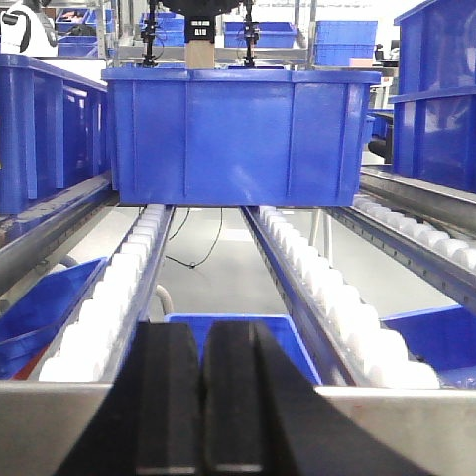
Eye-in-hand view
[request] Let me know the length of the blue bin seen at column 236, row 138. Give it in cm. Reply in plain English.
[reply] around 32.0 centimeters
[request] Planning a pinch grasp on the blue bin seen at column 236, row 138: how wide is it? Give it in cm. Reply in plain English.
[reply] Close to 17.3 centimeters.
